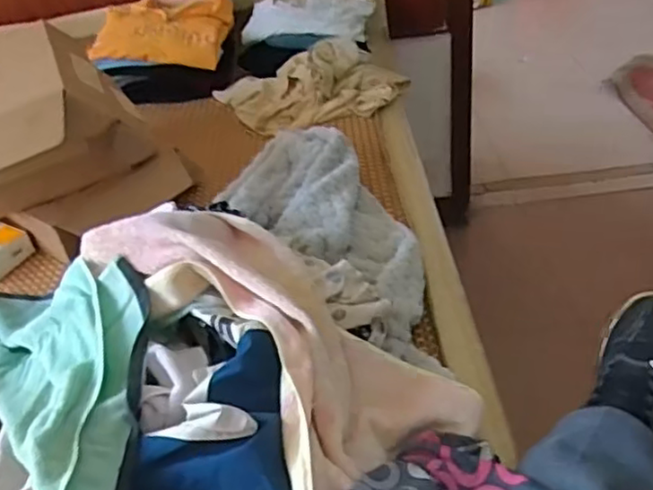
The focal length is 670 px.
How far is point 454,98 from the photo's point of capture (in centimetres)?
182.1

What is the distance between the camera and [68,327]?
78.5 cm

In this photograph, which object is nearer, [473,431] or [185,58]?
[473,431]

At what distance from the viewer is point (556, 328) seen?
1.989 meters

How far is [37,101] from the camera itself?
920mm

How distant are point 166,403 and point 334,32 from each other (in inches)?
42.47

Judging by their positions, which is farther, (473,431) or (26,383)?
(26,383)

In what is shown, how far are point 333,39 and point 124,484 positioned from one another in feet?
3.635

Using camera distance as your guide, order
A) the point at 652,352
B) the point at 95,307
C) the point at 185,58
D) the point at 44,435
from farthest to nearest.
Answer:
the point at 185,58
the point at 95,307
the point at 652,352
the point at 44,435

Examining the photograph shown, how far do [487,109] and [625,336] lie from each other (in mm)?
1842

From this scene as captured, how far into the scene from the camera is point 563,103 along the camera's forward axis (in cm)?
240.6

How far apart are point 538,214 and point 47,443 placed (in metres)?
1.713

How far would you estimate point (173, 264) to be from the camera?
0.751 metres

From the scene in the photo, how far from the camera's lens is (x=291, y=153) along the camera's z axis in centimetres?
116.6

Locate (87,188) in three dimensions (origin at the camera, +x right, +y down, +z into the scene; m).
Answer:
(-0.387, -0.092, 1.086)

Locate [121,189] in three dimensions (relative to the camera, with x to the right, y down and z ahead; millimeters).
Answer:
(-342, -92, 1120)

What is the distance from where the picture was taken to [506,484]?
0.639 m

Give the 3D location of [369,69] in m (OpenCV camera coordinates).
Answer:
(0.089, -0.368, 1.406)

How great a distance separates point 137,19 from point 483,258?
3.939 ft

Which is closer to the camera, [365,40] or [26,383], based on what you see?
[26,383]

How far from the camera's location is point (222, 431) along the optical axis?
61.1cm

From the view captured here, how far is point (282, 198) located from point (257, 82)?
1.728 feet

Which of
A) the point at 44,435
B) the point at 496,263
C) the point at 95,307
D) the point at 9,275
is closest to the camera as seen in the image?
the point at 44,435
